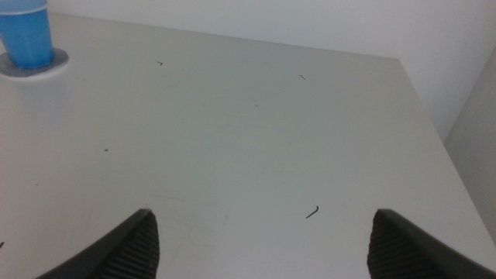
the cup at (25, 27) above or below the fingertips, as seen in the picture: above
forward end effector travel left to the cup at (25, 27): 34.0 centimetres
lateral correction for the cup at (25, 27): left by 27.5 centimetres
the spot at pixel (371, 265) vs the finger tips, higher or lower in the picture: lower
